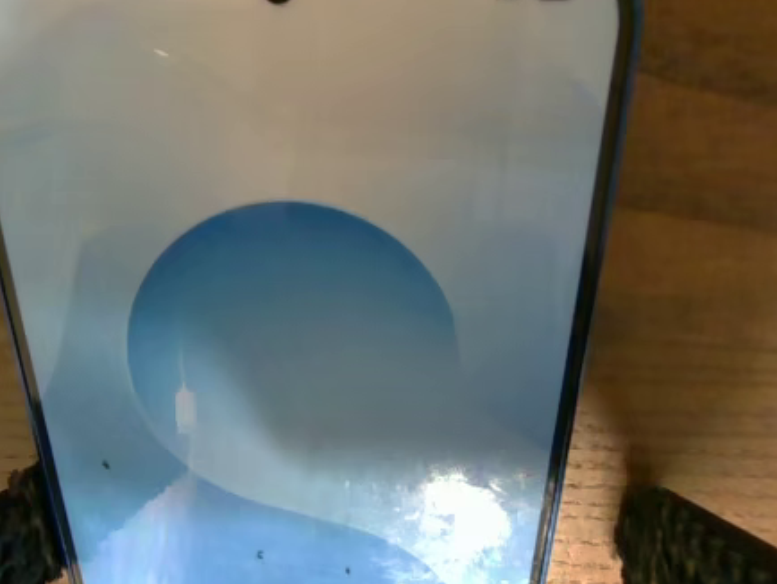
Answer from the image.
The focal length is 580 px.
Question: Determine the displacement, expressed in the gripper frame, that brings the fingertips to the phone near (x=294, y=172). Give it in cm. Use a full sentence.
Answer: The displacement from the fingertips to the phone near (x=294, y=172) in the end-effector frame is 0.5 cm to the left, 5.7 cm up and 0.3 cm back.

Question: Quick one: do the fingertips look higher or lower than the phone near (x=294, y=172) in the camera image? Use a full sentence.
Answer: In the camera image, the fingertips appear lower than the phone near (x=294, y=172).

